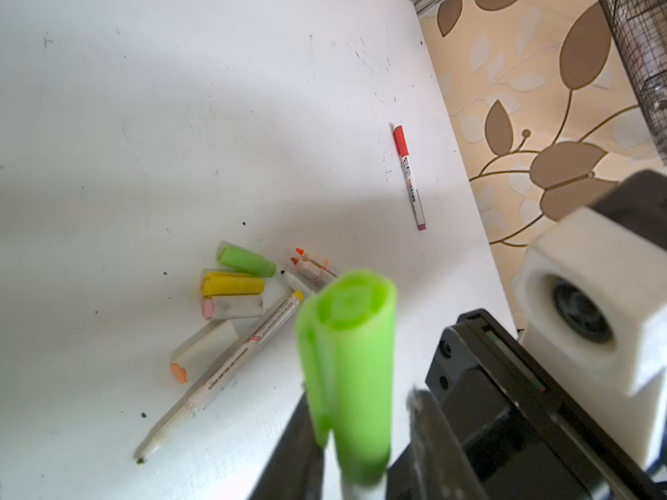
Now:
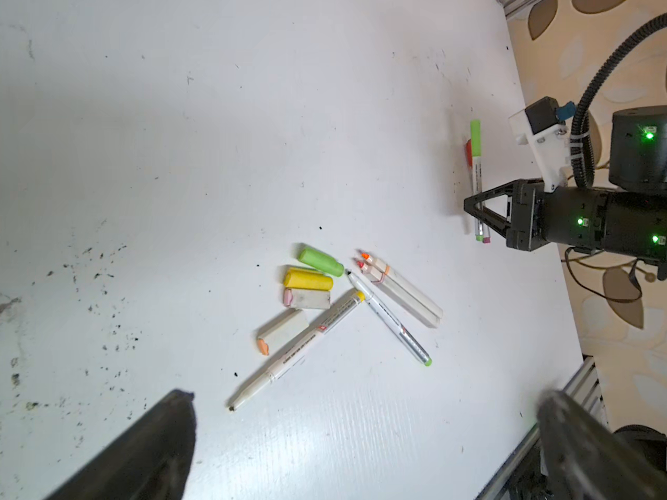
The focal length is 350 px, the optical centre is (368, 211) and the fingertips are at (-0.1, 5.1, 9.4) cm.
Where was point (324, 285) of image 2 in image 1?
[253, 288]
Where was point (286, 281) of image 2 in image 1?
[204, 288]
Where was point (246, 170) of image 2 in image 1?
[140, 157]
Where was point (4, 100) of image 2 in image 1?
out of view
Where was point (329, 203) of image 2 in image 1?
[252, 195]
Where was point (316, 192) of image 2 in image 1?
[235, 183]
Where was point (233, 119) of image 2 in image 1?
[118, 96]
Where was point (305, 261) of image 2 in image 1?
[227, 262]
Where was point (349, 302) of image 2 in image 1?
[287, 304]
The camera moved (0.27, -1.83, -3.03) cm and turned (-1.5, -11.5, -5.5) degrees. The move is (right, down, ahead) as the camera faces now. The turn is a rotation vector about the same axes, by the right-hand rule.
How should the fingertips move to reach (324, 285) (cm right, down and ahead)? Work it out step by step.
Match in image 1: (253, 288)
Lens distortion: small
Without the rotation = (253, 288) rotated by (1.5, 11.5, 5.5) degrees = (321, 268)
Parallax in y = 268 − 285 = -17 px
Pixels from centre = 268 − 211 = 57 px
Depth = (focal length × move down − pixels from centre × move ahead) ÷ parallax = (350 × (-1.83) − 57 × (-3.03)) ÷ (-17) = (-640.5 − (-172.71)) ÷ (-17) = -467.79 ÷ (-17) = 27.5 cm
Right of the camera ≈ -3.5 cm
Down from the camera ≈ 5.5 cm
From the fingertips = (right, down, depth) − fingertips = (-3.5, 5.5, 27.5) − (-0.1, 5.1, 9.4) = (-3.4, 0.4, 18.1) cm
Between the fingers? no
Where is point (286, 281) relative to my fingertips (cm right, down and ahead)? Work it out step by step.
Match in image 1: (204, 288)
Lens distortion: small
Without the rotation = (204, 288) rotated by (1.5, 11.5, 5.5) degrees = (278, 262)
Parallax in y = 262 − 281 = -19 px
Pixels from centre = 262 − 211 = 51 px
Depth = (focal length × move down − pixels from centre × move ahead) ÷ parallax = (350 × (-1.83) − 51 × (-3.03)) ÷ (-19) = (-640.5 − (-154.53)) ÷ (-19) = -485.97 ÷ (-19) = 25.6 cm
Right of the camera ≈ -6.0 cm
Down from the camera ≈ 4.8 cm
From the fingertips = (right, down, depth) − fingertips = (-6.0, 4.8, 25.6) − (-0.1, 5.1, 9.4) = (-5.9, -0.3, 16.2) cm
Between the fingers? no
